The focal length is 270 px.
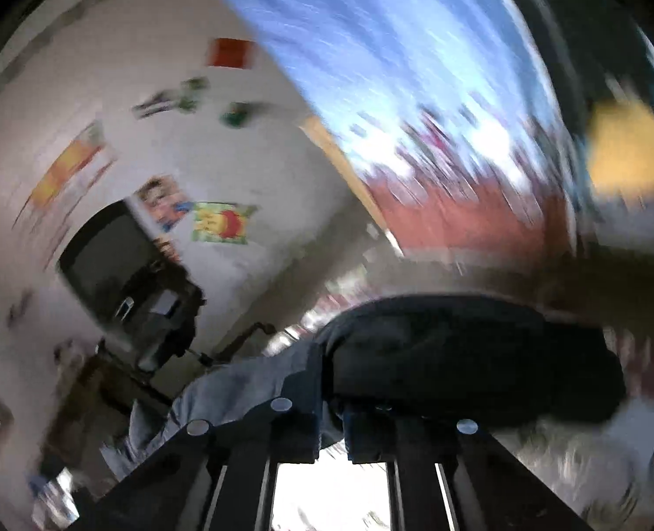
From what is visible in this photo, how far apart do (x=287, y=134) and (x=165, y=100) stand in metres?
0.972

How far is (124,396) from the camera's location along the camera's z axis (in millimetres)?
1380

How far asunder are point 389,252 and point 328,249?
1.793 ft

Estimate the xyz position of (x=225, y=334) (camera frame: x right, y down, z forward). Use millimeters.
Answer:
(-739, 492, 1797)

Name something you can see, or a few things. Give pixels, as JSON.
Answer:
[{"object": "sleeve", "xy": [465, 364]}]

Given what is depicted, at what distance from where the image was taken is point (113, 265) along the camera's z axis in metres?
0.777

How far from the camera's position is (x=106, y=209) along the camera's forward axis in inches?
29.05

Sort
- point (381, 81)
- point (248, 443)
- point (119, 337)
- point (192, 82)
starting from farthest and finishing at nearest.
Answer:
1. point (192, 82)
2. point (119, 337)
3. point (381, 81)
4. point (248, 443)

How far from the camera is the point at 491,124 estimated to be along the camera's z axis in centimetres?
43.4

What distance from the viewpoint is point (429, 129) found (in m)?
0.572

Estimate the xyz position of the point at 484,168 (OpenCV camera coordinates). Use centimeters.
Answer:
(38.2, -24.4, 54.4)

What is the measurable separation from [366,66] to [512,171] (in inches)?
16.96

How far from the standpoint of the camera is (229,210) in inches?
67.86

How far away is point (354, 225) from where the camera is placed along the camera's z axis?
173.8 cm

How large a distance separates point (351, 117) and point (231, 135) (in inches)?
51.69

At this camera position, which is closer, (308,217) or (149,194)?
(149,194)

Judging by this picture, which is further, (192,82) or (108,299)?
(192,82)

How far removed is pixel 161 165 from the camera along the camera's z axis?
145.2 centimetres
